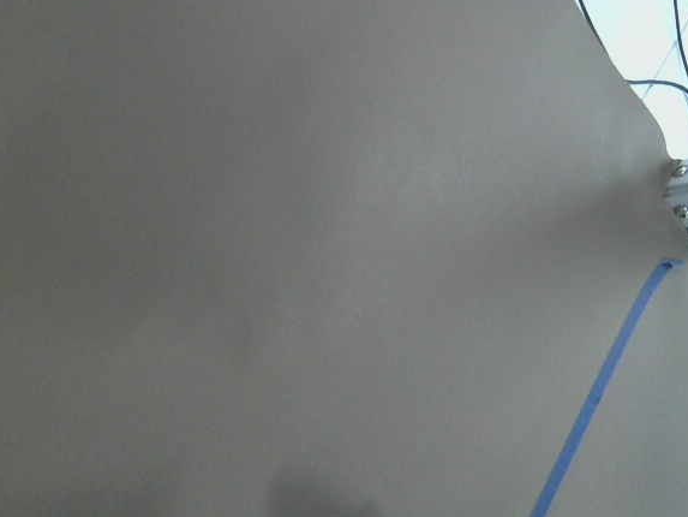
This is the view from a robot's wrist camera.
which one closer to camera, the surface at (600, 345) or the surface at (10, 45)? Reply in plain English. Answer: Going with the surface at (10, 45).
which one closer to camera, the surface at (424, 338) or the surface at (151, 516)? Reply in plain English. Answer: Going with the surface at (151, 516).
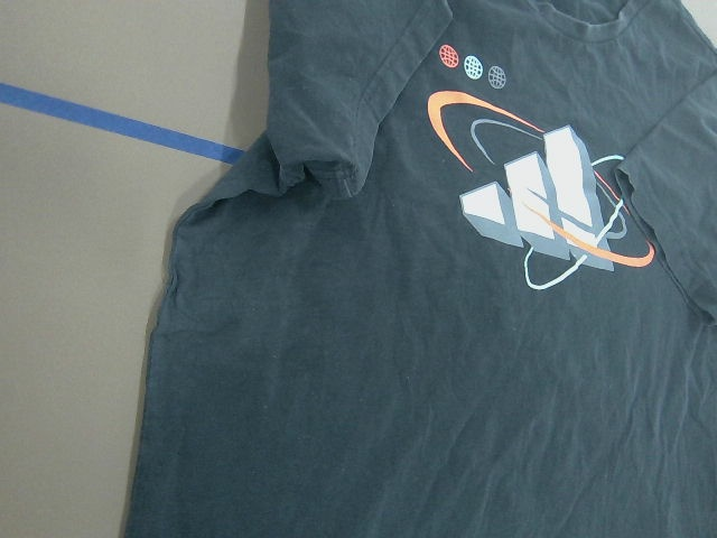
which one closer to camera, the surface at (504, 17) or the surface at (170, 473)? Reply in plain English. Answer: Going with the surface at (170, 473).
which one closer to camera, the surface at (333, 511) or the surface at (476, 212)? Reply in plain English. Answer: Going with the surface at (333, 511).
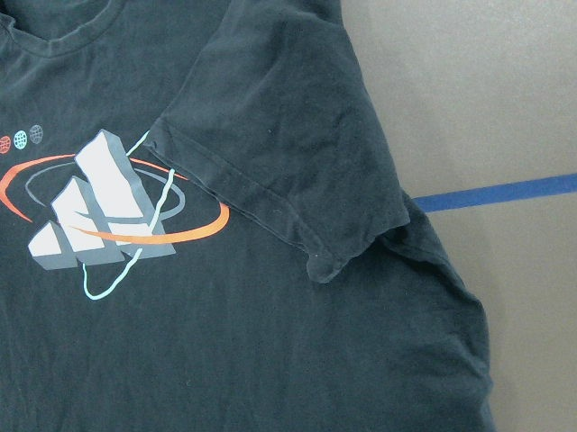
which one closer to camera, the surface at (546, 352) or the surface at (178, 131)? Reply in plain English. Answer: Going with the surface at (546, 352).
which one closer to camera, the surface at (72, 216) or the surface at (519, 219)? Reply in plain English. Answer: Going with the surface at (519, 219).
